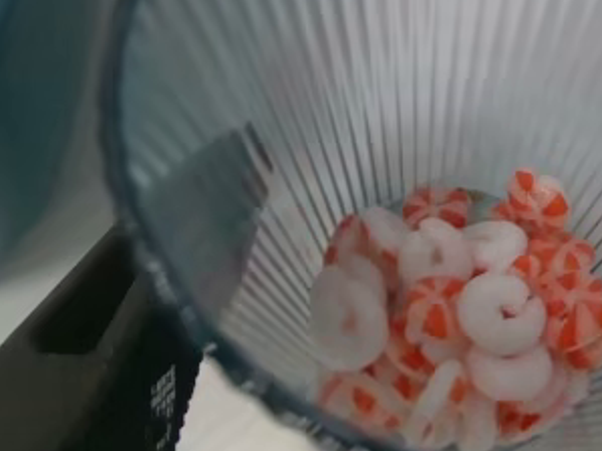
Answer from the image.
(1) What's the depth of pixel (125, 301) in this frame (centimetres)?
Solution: Approx. 9.3 cm.
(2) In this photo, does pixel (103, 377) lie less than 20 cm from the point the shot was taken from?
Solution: Yes.
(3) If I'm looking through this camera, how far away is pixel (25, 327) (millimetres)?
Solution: Approx. 89 mm.
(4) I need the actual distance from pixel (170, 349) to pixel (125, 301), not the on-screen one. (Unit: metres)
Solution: Approx. 0.009 m.
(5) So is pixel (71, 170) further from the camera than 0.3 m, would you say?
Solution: No.
